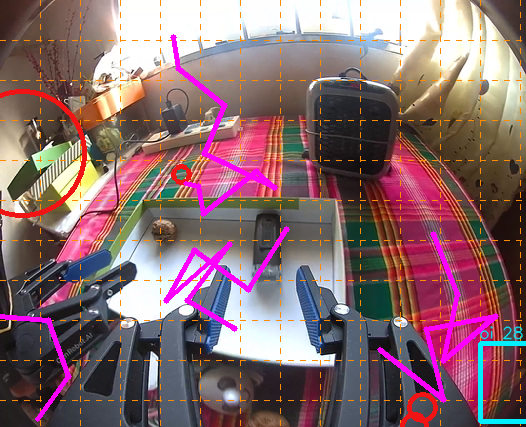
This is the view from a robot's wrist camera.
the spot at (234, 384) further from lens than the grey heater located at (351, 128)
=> no
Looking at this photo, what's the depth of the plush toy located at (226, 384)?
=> 4.0 inches
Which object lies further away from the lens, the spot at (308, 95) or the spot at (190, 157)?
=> the spot at (190, 157)
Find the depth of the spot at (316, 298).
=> 3.4 inches
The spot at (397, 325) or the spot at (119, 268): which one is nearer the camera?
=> the spot at (397, 325)
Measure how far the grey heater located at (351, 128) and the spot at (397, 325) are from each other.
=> 8.5 inches
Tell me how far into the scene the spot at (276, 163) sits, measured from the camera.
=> 12.0 inches
